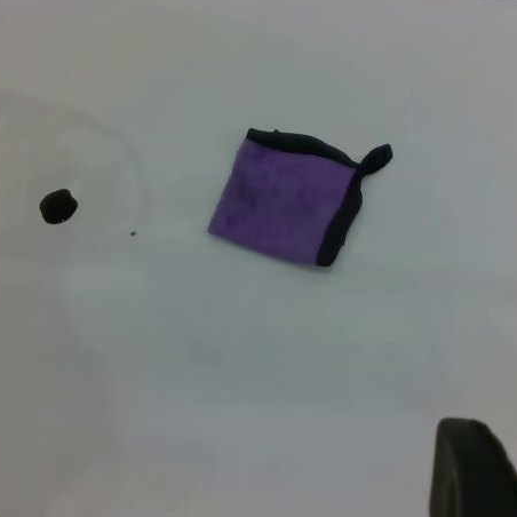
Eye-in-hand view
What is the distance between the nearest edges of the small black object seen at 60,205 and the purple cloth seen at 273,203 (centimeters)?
approximately 12.0 cm
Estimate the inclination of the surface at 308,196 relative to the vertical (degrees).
approximately 89°
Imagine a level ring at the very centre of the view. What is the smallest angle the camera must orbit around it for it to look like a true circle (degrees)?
approximately 33°
